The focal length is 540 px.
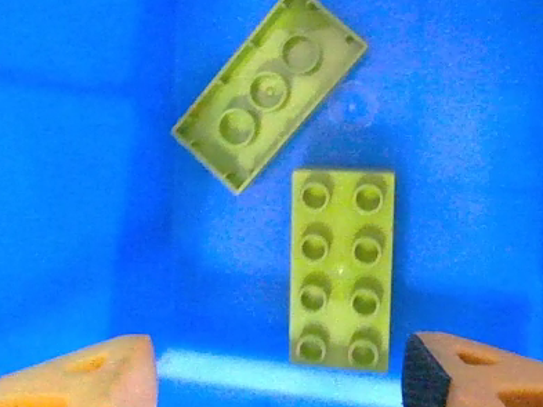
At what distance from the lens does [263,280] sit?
7.64 inches

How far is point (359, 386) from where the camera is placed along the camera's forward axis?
18.6 cm

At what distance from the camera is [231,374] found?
19.4cm

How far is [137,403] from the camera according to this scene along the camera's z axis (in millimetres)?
85

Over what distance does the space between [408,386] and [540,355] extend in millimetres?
107

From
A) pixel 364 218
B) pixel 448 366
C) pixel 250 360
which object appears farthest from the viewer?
pixel 250 360

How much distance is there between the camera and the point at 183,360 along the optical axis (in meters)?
0.20

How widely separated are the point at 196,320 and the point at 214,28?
0.10m

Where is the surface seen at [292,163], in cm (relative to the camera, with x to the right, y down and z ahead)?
(0.7, -1.4, 18.6)

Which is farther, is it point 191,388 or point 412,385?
point 191,388

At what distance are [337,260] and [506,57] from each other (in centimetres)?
8.4

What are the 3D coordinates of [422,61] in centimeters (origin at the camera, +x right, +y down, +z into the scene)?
(4.9, -4.7, 17.4)

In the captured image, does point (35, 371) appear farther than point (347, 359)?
No

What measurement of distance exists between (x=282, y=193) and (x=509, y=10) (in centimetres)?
9.4

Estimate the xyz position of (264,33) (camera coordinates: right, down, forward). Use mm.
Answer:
(-2, -56, 175)

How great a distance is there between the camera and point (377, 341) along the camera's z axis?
171 mm

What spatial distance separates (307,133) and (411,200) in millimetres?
41

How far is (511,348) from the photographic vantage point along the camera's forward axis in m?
0.18

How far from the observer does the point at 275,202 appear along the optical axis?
0.619 ft

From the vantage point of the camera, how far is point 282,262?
192 millimetres

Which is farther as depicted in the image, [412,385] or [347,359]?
[347,359]

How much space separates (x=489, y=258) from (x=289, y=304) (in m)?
0.07

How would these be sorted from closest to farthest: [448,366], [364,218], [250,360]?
[448,366]
[364,218]
[250,360]
